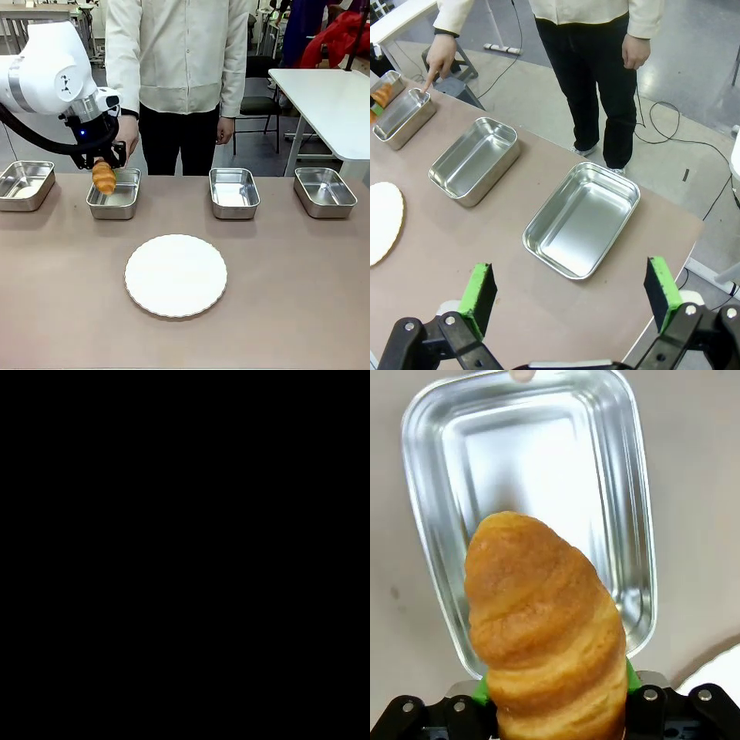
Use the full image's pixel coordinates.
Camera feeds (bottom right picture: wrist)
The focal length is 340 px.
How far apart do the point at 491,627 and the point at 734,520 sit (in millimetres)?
244

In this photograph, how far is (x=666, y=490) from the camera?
0.246 m

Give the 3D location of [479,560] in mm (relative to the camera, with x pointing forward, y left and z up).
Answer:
(101, 23, -2)

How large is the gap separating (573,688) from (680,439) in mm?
209

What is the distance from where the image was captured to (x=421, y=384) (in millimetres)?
196

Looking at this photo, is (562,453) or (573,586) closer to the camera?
(573,586)

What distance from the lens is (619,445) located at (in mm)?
195

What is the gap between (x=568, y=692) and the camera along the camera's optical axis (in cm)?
9.5

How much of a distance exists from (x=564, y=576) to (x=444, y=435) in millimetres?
152

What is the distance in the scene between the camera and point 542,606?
0.313ft

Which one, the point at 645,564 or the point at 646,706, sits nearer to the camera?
the point at 646,706

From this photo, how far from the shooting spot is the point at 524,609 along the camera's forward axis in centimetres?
9.5

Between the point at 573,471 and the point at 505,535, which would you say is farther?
the point at 573,471

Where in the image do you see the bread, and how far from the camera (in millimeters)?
(545, 643), 94 millimeters

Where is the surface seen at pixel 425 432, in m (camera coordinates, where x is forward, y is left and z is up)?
(0.175, 0.073, 0.070)

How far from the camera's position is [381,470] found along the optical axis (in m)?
0.209

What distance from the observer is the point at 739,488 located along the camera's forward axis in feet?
0.834

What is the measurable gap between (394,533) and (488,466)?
0.082 meters
